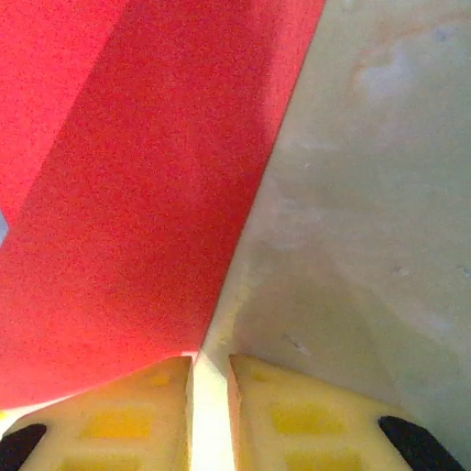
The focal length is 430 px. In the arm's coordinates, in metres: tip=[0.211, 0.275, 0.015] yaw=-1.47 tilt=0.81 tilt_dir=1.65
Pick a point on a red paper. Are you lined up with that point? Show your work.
Red paper: pixel (103, 283)
Going straight down, the gripper lands at: (224, 365)
Gap right in the image ~ -0.017 m
Gap up in the image ~ 0.023 m
Image right, in the arm's axes = (cos(yaw), sin(yaw)) = (cos(-1.47), sin(-1.47)) = (0.101, -0.995)
Image up, in the arm's axes = (-sin(yaw), cos(yaw)) = (0.995, 0.101)
Move = gap right * image right + gap up * image up = -0.017 * (0.101, -0.995) + 0.023 * (0.995, 0.101) = (0.021, 0.019) m
Goal = tip + move = (0.211, 0.275) + (0.021, 0.019) = (0.232, 0.294) m
Distance to move = sqrt(0.021**2 + 0.019**2) = 0.028 m
Lined up (within 0.02 m)? 0.028 >= 0.02, so no
